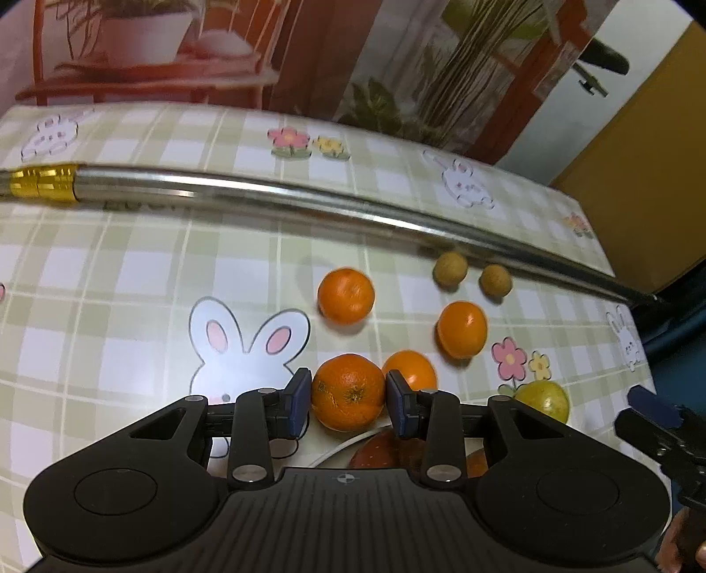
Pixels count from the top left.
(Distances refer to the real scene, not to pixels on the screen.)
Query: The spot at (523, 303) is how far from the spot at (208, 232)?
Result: The spot at (523, 303) lies at a distance from the spot at (208, 232) of about 0.267 meters.
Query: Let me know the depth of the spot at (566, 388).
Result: The spot at (566, 388) is at a depth of 0.246 meters.
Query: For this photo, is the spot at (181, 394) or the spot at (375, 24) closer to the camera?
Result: Comparing how far the spot at (181, 394) and the spot at (375, 24) are from the camera, the nearer is the spot at (181, 394).
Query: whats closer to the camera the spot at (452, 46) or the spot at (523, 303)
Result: Of the spot at (452, 46) and the spot at (523, 303), the lower depth value goes to the spot at (523, 303).
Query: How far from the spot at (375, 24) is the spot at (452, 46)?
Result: The actual distance between the spot at (452, 46) and the spot at (375, 24) is close to 0.128 meters.
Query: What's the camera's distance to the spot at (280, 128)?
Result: In camera coordinates, the spot at (280, 128) has a depth of 0.285 meters.
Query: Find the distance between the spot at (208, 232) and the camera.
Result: The spot at (208, 232) appears at a camera distance of 0.203 meters.
